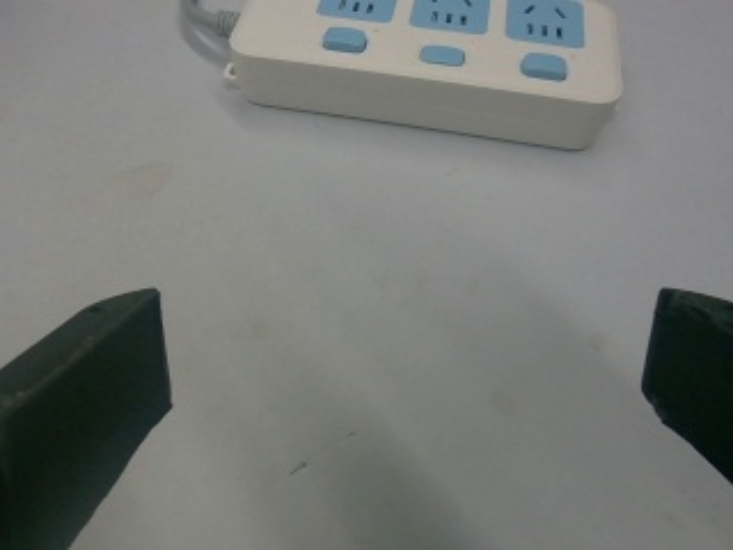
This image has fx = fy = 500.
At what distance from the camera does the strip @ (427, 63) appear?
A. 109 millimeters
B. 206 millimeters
B

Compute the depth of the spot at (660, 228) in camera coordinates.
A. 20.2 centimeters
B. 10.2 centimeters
A

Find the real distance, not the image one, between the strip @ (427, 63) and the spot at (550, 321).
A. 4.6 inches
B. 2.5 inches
A

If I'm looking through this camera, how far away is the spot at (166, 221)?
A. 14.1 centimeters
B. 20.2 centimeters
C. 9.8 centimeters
B

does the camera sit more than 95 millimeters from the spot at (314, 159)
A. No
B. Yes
B

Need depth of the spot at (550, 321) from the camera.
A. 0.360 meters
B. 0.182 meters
B

